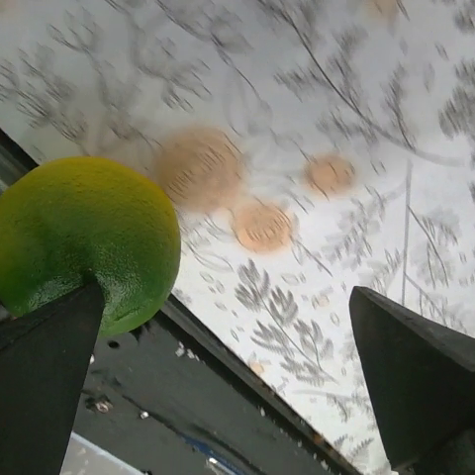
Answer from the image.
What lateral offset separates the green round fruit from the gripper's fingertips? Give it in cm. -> left 4.7 cm
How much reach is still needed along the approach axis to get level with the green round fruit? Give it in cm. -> 0.8 cm
